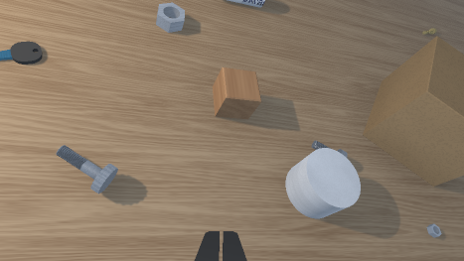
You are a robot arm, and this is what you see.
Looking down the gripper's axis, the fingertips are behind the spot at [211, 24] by 0.26m.
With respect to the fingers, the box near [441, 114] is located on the right.
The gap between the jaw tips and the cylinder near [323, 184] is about 0.15m.
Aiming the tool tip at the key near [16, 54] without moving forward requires 0.16m left and 0.03m up.
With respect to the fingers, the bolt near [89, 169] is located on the left.
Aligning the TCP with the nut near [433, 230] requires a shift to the right.
